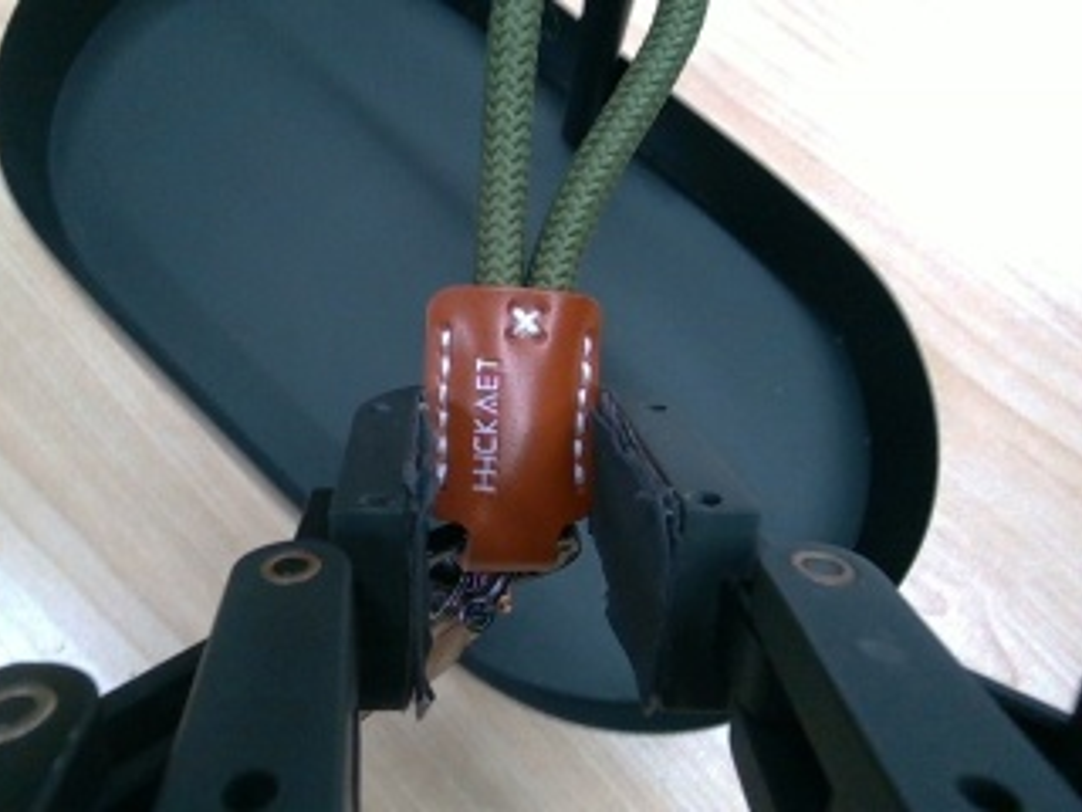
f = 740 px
Query: What size is the brown leather tag near (512, 336) along its longest edge? No need to be exact. Use a full sentence.
Result: The real-world length of the brown leather tag near (512, 336) comes to approximately 3 cm.
